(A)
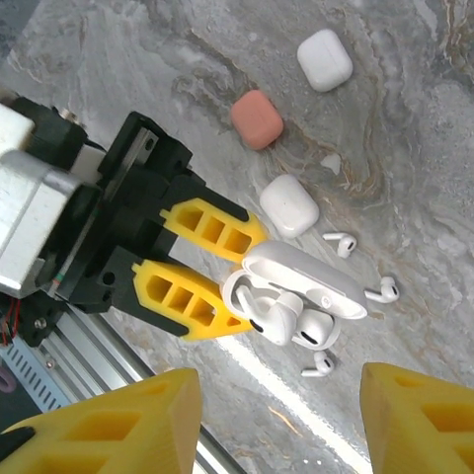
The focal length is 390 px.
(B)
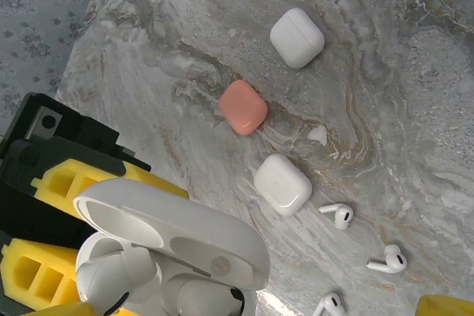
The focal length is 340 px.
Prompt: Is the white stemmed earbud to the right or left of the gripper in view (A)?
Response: right

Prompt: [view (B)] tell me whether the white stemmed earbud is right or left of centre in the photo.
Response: right

